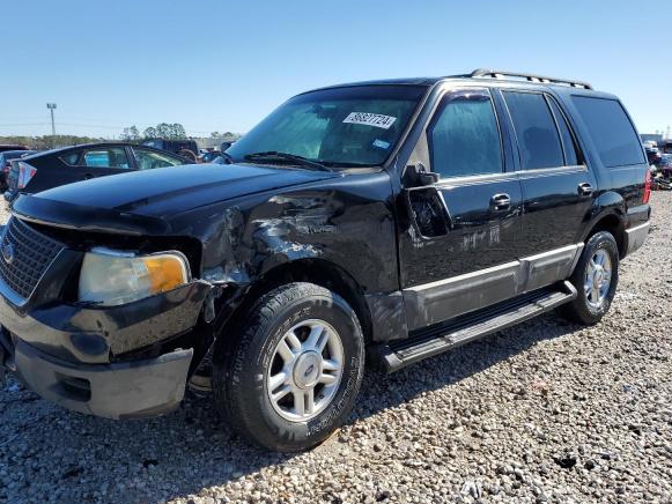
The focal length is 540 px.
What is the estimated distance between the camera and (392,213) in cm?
302

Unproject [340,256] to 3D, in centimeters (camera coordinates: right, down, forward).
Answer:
(2, 2, 280)

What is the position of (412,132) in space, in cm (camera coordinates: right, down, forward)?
(46, -71, 324)

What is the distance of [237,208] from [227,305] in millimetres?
444

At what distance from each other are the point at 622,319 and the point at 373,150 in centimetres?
329

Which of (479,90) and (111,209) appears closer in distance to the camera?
(111,209)

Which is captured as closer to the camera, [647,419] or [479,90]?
[647,419]

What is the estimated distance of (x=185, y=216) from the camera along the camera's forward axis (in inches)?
92.4

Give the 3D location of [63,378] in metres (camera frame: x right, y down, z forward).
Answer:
(-1.17, 0.54, 2.29)

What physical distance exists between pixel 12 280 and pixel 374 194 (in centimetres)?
186

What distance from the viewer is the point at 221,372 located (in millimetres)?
2470

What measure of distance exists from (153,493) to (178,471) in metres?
0.18

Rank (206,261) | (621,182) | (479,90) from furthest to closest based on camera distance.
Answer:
1. (621,182)
2. (479,90)
3. (206,261)

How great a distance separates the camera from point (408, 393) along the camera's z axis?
3.49 m

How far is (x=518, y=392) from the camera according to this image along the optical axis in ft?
11.6

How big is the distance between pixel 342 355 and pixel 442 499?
0.84 meters

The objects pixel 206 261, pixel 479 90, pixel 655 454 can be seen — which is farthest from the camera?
pixel 479 90

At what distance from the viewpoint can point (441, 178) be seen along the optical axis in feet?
10.9

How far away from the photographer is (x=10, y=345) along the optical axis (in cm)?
261

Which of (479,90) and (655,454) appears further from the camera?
(479,90)

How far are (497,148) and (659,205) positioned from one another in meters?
15.3

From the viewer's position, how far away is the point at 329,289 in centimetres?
287

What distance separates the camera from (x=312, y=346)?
2736 mm
